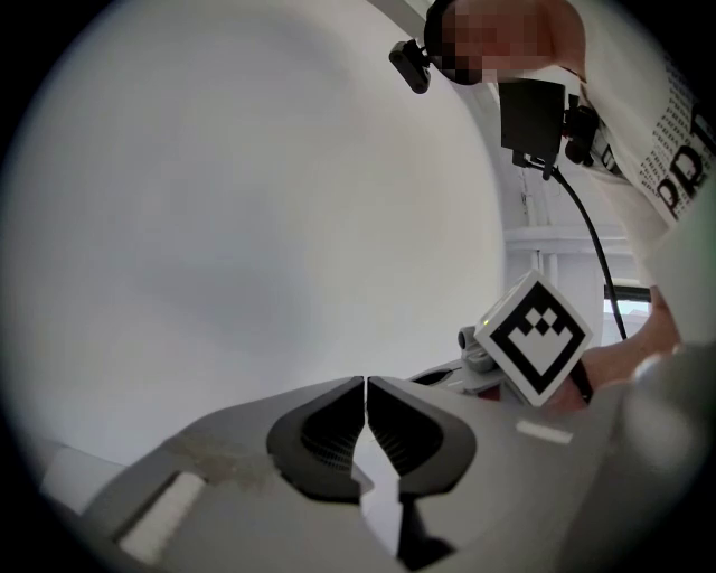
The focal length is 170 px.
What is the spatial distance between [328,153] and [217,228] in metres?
0.207

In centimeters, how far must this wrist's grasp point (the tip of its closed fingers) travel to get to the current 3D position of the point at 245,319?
16.8

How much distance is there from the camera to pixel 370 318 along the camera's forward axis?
31.1 cm

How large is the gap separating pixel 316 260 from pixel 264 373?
175mm

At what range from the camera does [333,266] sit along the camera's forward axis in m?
0.258

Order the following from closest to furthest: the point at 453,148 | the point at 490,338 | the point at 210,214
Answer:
1. the point at 490,338
2. the point at 210,214
3. the point at 453,148

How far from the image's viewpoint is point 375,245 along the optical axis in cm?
30.8

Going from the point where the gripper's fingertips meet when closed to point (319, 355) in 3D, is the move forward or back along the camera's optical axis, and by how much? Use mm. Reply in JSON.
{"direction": "forward", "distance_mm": 139}

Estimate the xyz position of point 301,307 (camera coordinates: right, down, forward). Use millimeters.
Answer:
(-83, 28, 229)

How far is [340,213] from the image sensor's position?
259 mm

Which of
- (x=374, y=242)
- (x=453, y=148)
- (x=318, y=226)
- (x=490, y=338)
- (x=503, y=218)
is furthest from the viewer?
(x=503, y=218)

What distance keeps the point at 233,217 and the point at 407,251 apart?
32.9 cm

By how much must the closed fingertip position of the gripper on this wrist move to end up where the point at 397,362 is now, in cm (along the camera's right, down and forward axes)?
(7.8, 12.2, 26.1)

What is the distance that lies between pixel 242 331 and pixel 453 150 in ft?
3.093

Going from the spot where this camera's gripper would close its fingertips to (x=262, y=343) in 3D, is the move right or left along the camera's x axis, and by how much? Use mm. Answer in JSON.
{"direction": "left", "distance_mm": 136}

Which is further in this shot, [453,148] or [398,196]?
[453,148]

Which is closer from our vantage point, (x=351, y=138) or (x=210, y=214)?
(x=210, y=214)

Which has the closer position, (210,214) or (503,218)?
(210,214)

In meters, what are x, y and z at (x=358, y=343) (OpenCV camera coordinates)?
(-0.004, 0.101, 0.295)

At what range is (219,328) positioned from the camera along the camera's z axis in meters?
0.164

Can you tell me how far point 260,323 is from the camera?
0.195 metres

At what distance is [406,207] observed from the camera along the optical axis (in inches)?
14.23

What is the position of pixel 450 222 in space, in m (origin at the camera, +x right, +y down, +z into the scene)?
(0.301, -0.218, 0.508)

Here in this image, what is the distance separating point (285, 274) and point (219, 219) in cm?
10.7

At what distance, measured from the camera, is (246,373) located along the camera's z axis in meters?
0.182

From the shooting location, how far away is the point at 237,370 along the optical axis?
0.175 m

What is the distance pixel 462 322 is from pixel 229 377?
74.0cm
